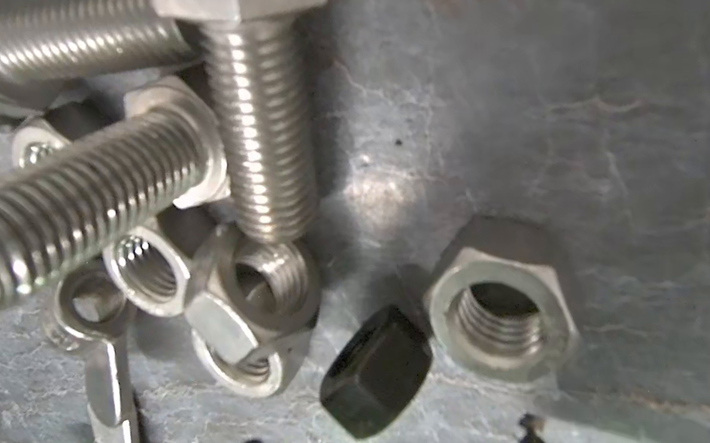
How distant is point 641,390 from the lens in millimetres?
95

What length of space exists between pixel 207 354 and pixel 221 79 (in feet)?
0.22

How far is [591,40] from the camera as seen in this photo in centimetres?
7.1

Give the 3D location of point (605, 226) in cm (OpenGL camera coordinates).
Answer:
(4.2, 0.0, -8.3)

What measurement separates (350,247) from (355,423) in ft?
0.10

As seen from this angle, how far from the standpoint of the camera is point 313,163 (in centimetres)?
9.1

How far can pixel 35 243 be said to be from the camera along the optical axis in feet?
0.23

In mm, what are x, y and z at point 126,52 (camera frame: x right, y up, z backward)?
(-39, 28, -89)

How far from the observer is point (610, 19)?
0.226 ft

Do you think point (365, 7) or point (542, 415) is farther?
point (542, 415)

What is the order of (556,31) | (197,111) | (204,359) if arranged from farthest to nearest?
1. (204,359)
2. (197,111)
3. (556,31)

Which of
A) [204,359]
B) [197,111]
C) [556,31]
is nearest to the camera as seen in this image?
[556,31]

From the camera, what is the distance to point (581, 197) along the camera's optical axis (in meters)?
0.08

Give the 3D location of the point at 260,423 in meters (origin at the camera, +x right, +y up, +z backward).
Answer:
(-0.025, -0.052, -0.148)

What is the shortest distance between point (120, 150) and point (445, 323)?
2.36 inches

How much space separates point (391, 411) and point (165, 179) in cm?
5.5

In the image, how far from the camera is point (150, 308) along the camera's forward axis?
0.12 metres

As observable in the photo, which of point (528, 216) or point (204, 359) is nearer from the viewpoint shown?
point (528, 216)

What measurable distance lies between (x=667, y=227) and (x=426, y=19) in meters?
0.05

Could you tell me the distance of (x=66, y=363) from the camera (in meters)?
0.18

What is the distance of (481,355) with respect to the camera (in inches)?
3.58

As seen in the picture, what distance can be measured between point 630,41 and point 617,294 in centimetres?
4.1
